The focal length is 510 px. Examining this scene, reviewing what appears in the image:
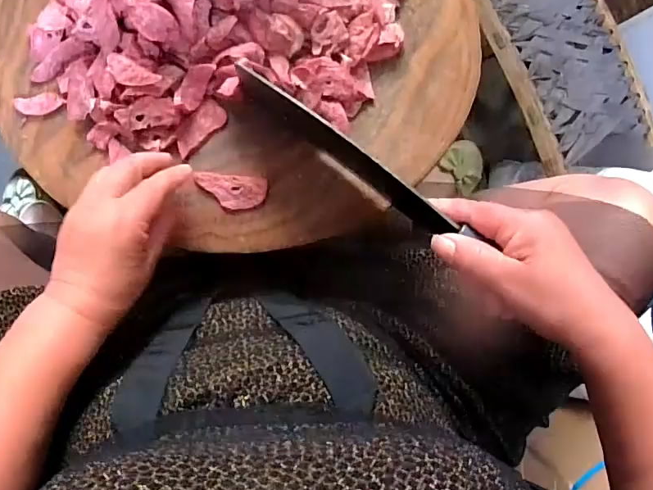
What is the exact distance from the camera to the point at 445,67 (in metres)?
0.44

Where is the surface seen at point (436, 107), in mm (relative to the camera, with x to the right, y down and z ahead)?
(102, -125, 440)

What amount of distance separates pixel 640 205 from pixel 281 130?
0.33m

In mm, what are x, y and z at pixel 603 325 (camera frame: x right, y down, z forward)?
(171, 40, 272)

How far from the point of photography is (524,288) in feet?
0.95

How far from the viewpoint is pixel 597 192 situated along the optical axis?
1.380ft

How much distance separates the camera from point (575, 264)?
0.28 metres

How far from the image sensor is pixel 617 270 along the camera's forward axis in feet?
1.23

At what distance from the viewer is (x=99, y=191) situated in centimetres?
32.5

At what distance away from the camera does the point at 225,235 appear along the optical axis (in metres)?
0.42

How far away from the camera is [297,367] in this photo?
308mm

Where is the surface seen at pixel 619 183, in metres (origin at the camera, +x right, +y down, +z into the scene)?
(0.288, -0.070, 0.431)

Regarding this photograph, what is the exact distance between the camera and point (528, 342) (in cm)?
40.1
